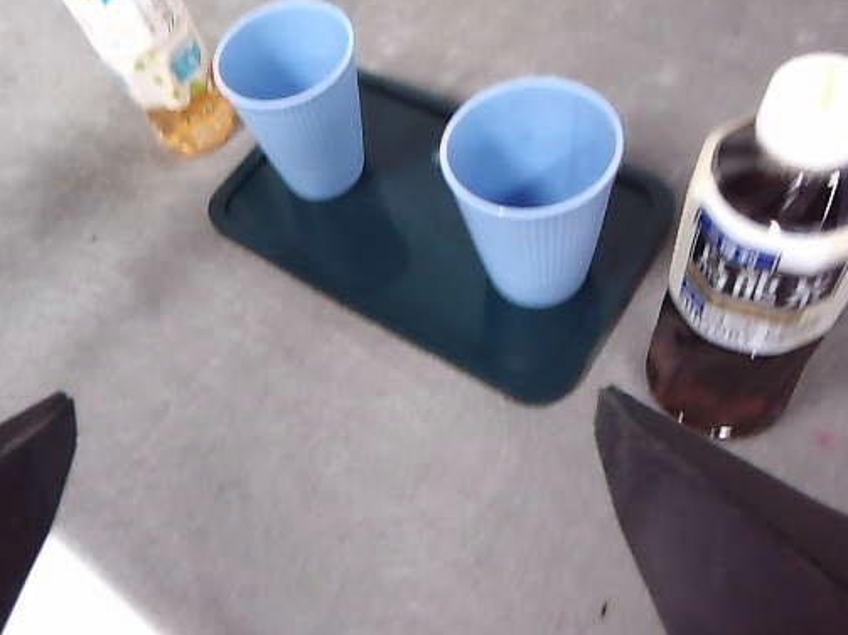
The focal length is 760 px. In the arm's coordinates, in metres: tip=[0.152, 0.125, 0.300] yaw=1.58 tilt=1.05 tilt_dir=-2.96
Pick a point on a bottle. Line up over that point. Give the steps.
Bottle: at (766, 266)
Spot straight below the gripper: below the image
Offset right in the image ≈ 0.112 m
Offset up in the image ≈ 0.095 m
Image right, in the arm's axes = (cos(yaw), sin(yaw)) = (cos(1.58), sin(1.58)) = (-0.009, 1.000)
Image up, in the arm's axes = (-sin(yaw), cos(yaw)) = (-1.000, -0.009)
Move = offset right × image right + offset up × image up = 0.112 × (-0.009, 1.000) + 0.095 × (-1.000, -0.009) = (-0.096, 0.111) m
Goal = tip + move = (0.152, 0.125) + (-0.096, 0.111) = (0.056, 0.236) m
Distance to move = √((-0.096)² + 0.111²) = 0.147 m
Lined up already (within 0.02 m)? 0.147 ≥ 0.02, so no
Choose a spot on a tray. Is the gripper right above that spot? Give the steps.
Tray: at (386, 250)
Spot straight below the gripper: below the image
Offset right in the image ≈ -0.043 m
Offset up in the image ≈ 0.227 m
Image right, in the arm's axes = (cos(yaw), sin(yaw)) = (cos(1.58), sin(1.58)) = (-0.009, 1.000)
Image up, in the arm's axes = (-sin(yaw), cos(yaw)) = (-1.000, -0.009)
Move = offset right × image right + offset up × image up = -0.043 × (-0.009, 1.000) + 0.227 × (-1.000, -0.009) = (-0.227, -0.045) m
Goal = tip + move = (0.152, 0.125) + (-0.227, -0.045) = (-0.075, 0.080) m
Distance to move = √((-0.227)² + (-0.045)²) = 0.231 m
Lined up (within 0.02 m)? 0.231 ≥ 0.02, so no
